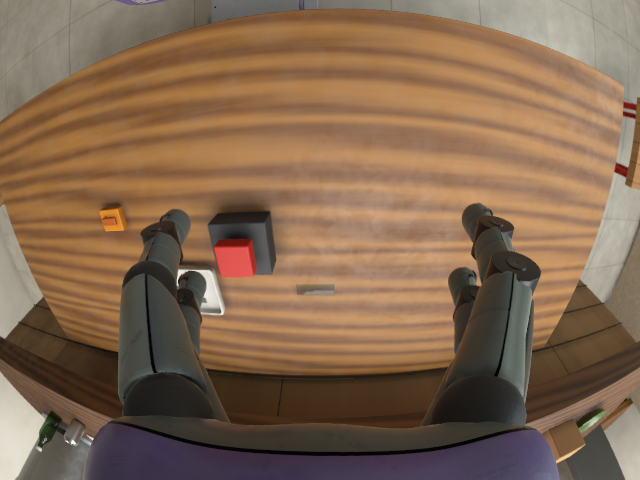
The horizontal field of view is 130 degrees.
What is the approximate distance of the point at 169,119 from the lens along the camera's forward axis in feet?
1.31

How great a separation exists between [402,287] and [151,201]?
0.53 meters

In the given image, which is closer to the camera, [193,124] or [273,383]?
[193,124]

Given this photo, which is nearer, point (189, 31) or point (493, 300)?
point (493, 300)

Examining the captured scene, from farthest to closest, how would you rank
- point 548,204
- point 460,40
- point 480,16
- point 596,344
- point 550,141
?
point 480,16 → point 596,344 → point 548,204 → point 550,141 → point 460,40

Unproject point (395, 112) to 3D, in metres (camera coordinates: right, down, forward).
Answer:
(0.117, -0.197, 0.394)

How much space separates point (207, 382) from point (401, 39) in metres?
0.46

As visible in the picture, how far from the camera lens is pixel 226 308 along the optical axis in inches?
23.13

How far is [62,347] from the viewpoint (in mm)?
793

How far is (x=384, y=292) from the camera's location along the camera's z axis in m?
0.55

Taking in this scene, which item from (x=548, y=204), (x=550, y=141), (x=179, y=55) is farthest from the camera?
(x=548, y=204)

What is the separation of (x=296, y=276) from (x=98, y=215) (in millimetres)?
465

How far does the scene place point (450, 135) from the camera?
405 mm

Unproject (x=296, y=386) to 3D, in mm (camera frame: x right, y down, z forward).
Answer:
(-71, 441, 766)

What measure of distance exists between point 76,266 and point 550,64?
1.18m

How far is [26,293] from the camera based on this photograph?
1817 millimetres

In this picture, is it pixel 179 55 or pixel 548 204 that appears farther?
pixel 548 204

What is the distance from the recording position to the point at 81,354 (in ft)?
2.58

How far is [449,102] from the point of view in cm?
38.0

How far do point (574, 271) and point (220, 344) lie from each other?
0.95 metres

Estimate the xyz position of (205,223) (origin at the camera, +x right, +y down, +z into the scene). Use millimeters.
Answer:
(-212, -31, 491)

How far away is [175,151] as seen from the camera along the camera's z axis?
0.43m

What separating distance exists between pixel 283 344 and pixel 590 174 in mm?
827
